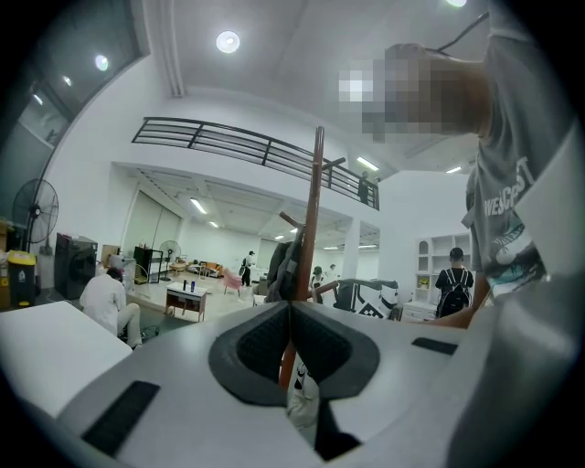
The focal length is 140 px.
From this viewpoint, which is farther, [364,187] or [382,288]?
[364,187]

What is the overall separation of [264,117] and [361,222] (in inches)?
137.27

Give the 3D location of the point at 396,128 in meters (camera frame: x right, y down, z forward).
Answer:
(3.337, -3.333, 3.055)

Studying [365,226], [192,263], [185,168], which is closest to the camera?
[185,168]

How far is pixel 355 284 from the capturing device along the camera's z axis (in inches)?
78.47

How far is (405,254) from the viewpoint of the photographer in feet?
7.622

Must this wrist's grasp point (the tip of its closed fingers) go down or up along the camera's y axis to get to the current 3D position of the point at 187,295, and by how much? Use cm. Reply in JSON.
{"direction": "down", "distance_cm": 88.0}

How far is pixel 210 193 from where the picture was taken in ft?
10.386

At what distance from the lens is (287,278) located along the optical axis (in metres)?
0.343

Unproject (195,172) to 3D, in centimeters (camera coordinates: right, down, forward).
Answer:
(-159.6, -104.3, 194.1)

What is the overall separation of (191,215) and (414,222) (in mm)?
8295

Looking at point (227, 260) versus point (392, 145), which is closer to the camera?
point (392, 145)

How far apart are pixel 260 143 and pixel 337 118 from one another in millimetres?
2412

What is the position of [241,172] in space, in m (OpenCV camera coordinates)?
(-0.833, -1.068, 2.192)

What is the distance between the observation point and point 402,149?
3.673 meters

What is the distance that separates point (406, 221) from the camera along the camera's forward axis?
2460 millimetres

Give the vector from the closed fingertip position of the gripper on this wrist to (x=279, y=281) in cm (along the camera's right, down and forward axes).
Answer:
(-3.4, 5.9, 21.0)

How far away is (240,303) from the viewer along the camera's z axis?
3835 millimetres

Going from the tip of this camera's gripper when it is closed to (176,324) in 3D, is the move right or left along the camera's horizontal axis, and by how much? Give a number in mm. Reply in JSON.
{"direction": "left", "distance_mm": 1651}

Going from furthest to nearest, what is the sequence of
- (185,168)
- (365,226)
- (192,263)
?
1. (192,263)
2. (365,226)
3. (185,168)

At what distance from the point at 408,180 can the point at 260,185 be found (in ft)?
10.828

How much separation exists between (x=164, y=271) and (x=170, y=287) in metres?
3.711

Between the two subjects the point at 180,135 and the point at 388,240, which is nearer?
the point at 180,135

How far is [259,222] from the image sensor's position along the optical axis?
4.993m

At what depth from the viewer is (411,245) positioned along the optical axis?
2.231 metres

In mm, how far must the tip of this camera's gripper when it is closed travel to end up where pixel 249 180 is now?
2429

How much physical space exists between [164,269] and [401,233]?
288.10 inches
